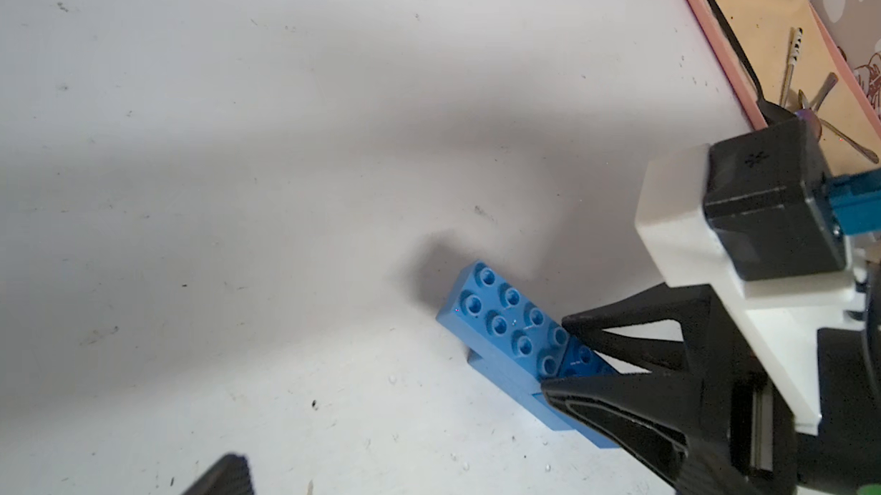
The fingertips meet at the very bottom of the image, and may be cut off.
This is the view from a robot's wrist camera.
Query: How far forward along the gripper's pointing direction does the blue brick at <524, 351> sit relative to the gripper's fingertips?
Result: Around 11.5 cm
Query: In the left-right direction, how far is the blue brick at <524, 351> from the fingers?
Result: Right: 3.0 cm
